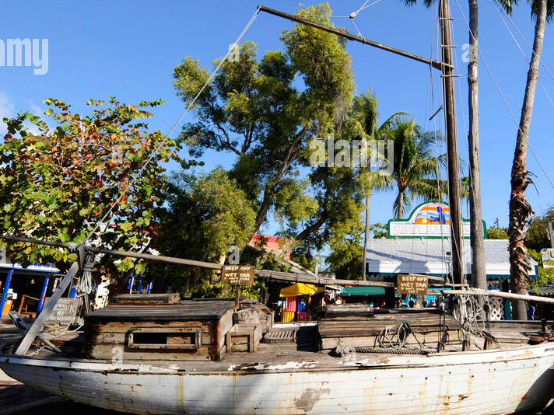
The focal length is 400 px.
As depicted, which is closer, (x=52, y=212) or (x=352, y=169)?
(x=52, y=212)

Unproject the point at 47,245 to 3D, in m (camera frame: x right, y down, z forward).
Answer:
(-4.91, 0.80, 10.06)

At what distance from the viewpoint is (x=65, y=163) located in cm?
1209

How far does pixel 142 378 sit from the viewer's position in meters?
6.49

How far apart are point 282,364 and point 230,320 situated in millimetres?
1786

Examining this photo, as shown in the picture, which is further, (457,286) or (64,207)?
(64,207)

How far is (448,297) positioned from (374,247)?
15.0m

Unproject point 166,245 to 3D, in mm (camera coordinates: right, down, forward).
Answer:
(-3668, 1273, 15049)

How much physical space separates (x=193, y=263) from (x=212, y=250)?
6.25 metres

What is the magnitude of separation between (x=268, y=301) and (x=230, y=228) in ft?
22.7

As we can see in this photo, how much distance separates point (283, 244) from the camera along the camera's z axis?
18.3 metres

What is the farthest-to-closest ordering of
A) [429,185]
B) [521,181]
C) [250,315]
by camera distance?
[429,185] → [521,181] → [250,315]

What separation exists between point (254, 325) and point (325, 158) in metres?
10.7

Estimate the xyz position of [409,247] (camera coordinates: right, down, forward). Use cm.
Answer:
(801, 236, 2273)

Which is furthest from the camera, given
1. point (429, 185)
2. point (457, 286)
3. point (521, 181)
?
point (429, 185)

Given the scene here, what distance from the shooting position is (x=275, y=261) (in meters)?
17.8

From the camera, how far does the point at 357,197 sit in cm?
1797

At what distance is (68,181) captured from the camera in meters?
11.7

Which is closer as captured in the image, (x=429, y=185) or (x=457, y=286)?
(x=457, y=286)

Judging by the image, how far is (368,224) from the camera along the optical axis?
72.9 feet

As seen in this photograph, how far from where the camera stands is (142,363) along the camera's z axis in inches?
264

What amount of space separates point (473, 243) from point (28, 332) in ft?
34.7

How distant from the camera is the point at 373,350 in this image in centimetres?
630
